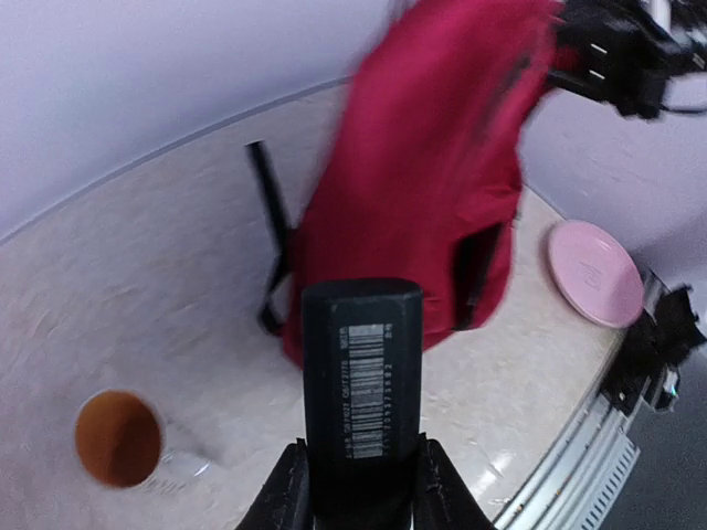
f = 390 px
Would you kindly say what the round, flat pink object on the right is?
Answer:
It looks like a pink plate or a lid.
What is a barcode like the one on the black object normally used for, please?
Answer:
Being scanned to identify an item.
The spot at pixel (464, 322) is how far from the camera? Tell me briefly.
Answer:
341 mm from the camera.
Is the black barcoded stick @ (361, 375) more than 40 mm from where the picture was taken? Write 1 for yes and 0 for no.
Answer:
1
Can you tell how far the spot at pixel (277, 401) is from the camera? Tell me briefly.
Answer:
396 mm from the camera.
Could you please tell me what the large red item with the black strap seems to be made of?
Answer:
It seems to be made of fabric.
